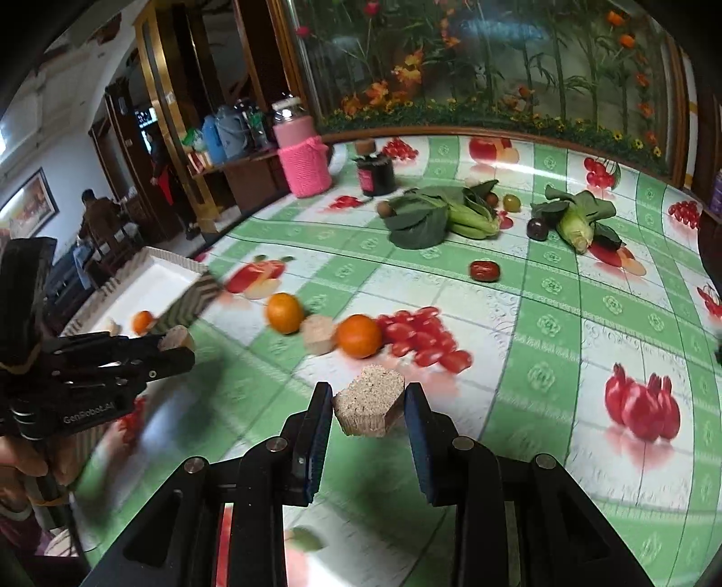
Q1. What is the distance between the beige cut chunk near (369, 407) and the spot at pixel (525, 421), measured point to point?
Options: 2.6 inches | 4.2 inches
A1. 4.2 inches

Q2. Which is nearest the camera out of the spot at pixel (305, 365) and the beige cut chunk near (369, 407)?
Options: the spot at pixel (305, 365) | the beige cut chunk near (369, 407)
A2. the beige cut chunk near (369, 407)

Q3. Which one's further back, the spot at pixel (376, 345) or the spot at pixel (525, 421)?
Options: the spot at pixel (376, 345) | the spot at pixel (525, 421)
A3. the spot at pixel (376, 345)

